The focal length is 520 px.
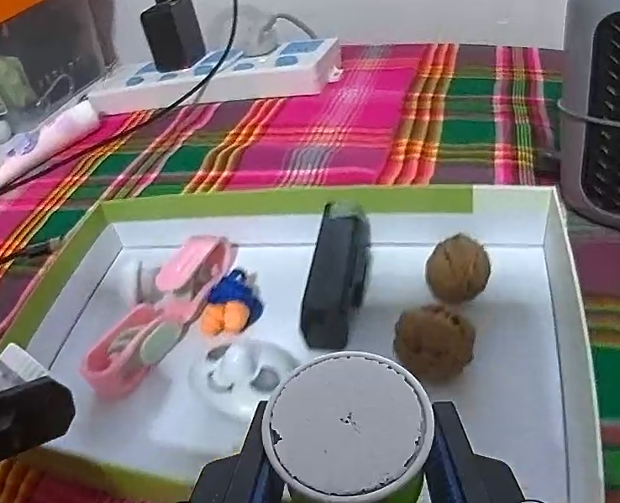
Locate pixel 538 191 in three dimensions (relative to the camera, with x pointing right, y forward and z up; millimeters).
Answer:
(100, 211, 27)

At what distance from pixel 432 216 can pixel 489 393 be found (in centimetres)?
8.8

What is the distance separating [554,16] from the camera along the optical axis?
1.482 feet

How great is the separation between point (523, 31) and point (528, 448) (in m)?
0.461

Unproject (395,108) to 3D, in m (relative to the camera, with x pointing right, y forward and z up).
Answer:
(0.062, 0.371, 0.107)

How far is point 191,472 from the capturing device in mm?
181

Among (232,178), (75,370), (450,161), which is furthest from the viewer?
(232,178)

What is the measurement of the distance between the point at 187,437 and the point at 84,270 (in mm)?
120

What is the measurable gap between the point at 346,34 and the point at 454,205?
0.390 metres

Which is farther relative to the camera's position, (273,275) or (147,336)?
(273,275)

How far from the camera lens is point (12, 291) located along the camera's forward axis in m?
0.297

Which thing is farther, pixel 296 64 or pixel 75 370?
pixel 296 64

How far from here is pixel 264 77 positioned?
41.6cm

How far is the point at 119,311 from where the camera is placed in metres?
0.257

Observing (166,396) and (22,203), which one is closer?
(166,396)

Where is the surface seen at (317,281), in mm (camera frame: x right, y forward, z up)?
(3, 206, -12)

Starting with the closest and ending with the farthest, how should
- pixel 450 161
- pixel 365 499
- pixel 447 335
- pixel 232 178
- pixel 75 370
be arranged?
1. pixel 365 499
2. pixel 447 335
3. pixel 75 370
4. pixel 450 161
5. pixel 232 178

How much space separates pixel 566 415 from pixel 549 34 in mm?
447

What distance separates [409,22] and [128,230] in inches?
15.39

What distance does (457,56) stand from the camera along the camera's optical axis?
17.14 inches

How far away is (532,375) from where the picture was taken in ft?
0.594

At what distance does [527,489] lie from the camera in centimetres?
14.8

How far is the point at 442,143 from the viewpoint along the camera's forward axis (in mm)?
322
